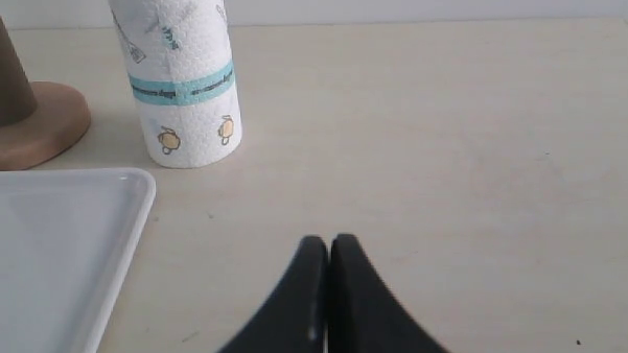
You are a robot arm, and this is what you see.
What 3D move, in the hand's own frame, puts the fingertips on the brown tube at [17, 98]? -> 27 centimetres to the left, 6 centimetres down and 34 centimetres forward
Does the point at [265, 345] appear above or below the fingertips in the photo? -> below
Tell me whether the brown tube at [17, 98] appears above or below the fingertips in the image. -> above
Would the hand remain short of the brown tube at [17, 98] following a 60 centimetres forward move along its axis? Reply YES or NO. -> NO
